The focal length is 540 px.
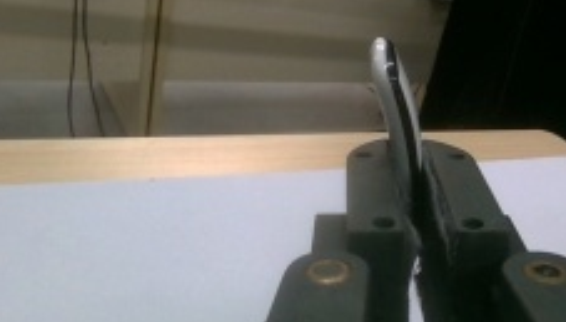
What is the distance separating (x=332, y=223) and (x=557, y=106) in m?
1.56

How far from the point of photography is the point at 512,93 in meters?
1.55

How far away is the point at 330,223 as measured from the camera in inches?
3.44

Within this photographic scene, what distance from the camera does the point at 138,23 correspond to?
141.2 cm

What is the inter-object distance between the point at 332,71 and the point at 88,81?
0.73 metres

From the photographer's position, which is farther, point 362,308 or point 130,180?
point 130,180

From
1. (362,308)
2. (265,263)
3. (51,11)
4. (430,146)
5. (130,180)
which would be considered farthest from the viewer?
(51,11)

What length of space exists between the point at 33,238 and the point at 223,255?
115 millimetres

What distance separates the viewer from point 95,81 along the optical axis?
4.805 feet

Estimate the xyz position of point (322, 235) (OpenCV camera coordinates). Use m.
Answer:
(0.006, 0.012, 0.085)

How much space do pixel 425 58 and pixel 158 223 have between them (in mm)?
1675

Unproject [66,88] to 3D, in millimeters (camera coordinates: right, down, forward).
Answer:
(-575, -195, 1534)

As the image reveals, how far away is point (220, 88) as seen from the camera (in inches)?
67.53

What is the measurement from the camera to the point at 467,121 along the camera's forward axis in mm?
1587

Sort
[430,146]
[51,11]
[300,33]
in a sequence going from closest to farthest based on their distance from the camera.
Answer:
[430,146]
[51,11]
[300,33]

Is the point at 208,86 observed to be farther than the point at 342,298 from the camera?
Yes

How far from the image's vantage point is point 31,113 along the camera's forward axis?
144.0 cm

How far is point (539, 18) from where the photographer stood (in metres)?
1.44

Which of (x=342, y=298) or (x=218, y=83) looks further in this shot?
(x=218, y=83)

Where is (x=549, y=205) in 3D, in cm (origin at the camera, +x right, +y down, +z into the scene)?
(26.8, 4.5, 51.5)

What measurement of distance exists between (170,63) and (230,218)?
119.3 cm

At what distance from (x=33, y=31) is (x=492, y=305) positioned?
1.42m

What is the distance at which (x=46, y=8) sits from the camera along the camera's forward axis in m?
1.31
